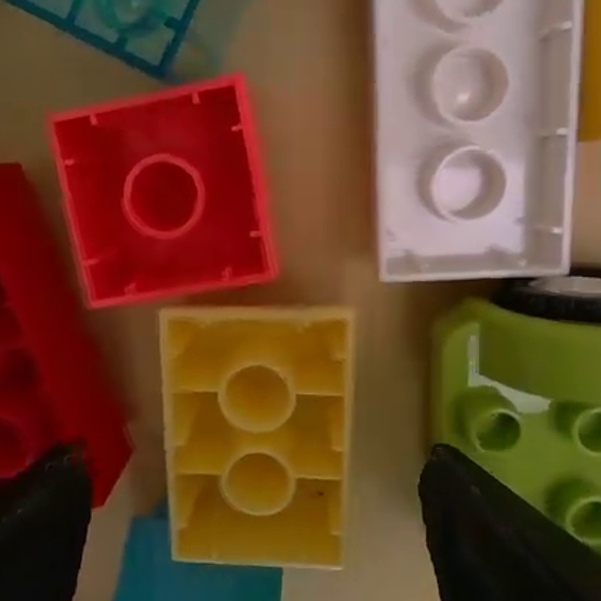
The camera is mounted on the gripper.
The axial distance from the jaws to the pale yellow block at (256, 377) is 1 cm.
